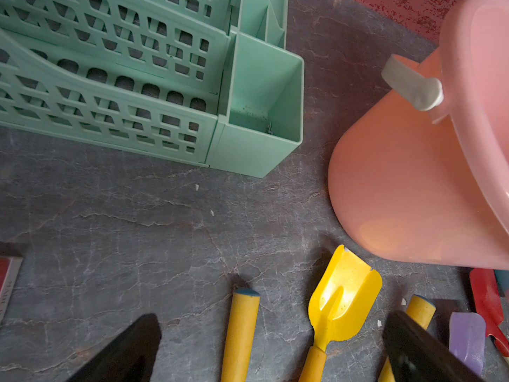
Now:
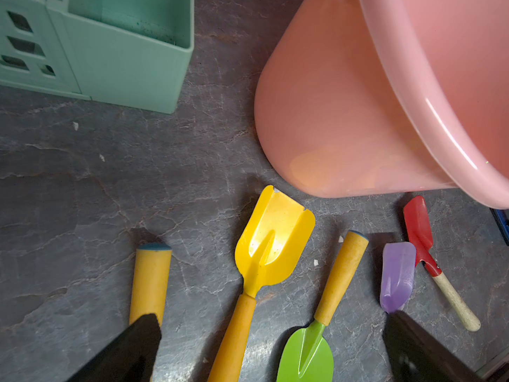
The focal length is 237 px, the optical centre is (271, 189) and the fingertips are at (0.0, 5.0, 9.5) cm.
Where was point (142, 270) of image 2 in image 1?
[237, 312]
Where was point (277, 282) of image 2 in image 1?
[344, 338]
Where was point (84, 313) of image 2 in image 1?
[189, 343]
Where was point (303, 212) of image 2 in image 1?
[370, 272]
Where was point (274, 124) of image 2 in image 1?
[349, 193]
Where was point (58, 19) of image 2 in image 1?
[220, 126]
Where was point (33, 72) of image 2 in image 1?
[180, 150]
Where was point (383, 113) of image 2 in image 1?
[460, 199]
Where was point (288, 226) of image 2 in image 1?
[355, 284]
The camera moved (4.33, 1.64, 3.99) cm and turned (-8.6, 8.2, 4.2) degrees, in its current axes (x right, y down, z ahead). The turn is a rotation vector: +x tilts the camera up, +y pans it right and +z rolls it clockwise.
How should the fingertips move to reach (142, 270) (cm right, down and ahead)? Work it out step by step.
Same point in image 1: (237, 312)
Lens distortion: small
With the camera's turn undone = (237, 312) rotated by (8.6, -8.2, -4.2) degrees = (212, 276)
Disparity in x = 212 - 142 = 70 px
Pixels from centre = 212 - 271 = -59 px
Depth = (focal length * move right - pixels from centre * move ahead) / disparity = (237 * 4.33 - (-59) * 3.99) / 70 = (1026.21 - (-235.41)) / 70 = 1261.62 / 70 = 18.0 cm
Right of the camera ~ -9.8 cm
Down from the camera ~ 5.7 cm
From the fingertips = (right, down, depth) - fingertips = (-9.8, 5.7, 18.0) - (0.0, 5.0, 9.5) = (-9.8, 0.7, 8.5) cm
Between the fingers? no
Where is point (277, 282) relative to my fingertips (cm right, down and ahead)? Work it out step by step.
Same point in image 1: (344, 338)
Lens distortion: small
With the camera's turn undone = (344, 338) rotated by (8.6, -8.2, -4.2) degrees = (312, 285)
Disparity in x = 312 - 277 = 35 px
Pixels from centre = 312 - 271 = 41 px
Depth = (focal length * move right - pixels from centre * move ahead) / disparity = (237 * 4.33 - 41 * 3.99) / 35 = (1026.21 - 163.59) / 35 = 862.62 / 35 = 24.6 cm
Right of the camera ~ 0.5 cm
Down from the camera ~ 9.0 cm
From the fingertips = (right, down, depth) - fingertips = (0.5, 9.0, 24.6) - (0.0, 5.0, 9.5) = (0.5, 4.0, 15.1) cm
Between the fingers? no
